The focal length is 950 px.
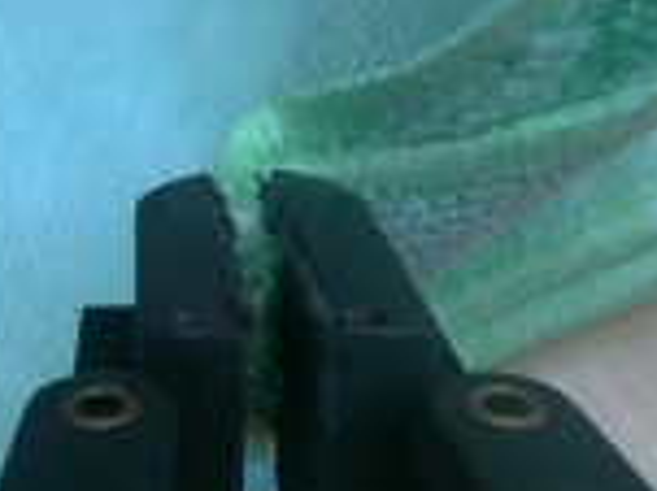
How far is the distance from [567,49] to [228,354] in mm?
58

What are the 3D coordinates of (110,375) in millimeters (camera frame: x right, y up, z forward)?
(-17, -10, 72)

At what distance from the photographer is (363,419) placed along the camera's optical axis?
0.252ft

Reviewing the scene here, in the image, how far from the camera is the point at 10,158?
0.152m

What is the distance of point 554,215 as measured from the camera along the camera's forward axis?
4.89 inches

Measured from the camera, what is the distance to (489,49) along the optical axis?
10.7cm

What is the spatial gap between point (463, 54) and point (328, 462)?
1.96 inches

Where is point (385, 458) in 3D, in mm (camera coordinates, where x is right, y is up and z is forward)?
(4, -17, 78)

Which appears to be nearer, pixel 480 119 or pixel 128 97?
pixel 480 119

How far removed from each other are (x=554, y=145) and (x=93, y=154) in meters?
0.073

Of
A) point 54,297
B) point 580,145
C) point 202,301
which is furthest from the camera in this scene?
point 54,297

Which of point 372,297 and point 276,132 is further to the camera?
point 276,132

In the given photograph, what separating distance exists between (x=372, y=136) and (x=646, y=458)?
0.064m

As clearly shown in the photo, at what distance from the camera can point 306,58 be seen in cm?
13.6

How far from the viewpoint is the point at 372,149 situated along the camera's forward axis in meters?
0.111

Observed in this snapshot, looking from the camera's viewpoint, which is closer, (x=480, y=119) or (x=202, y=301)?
(x=202, y=301)

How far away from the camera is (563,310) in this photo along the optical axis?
0.127 m

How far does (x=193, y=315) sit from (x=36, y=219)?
3.04 inches

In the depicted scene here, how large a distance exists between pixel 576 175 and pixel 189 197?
0.163 ft

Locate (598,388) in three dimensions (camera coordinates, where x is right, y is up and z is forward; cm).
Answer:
(3.6, -2.0, 14.0)

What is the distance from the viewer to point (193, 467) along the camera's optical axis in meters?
0.076

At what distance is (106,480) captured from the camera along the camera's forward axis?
0.062 metres

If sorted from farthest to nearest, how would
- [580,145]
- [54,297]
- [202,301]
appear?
[54,297] > [580,145] > [202,301]
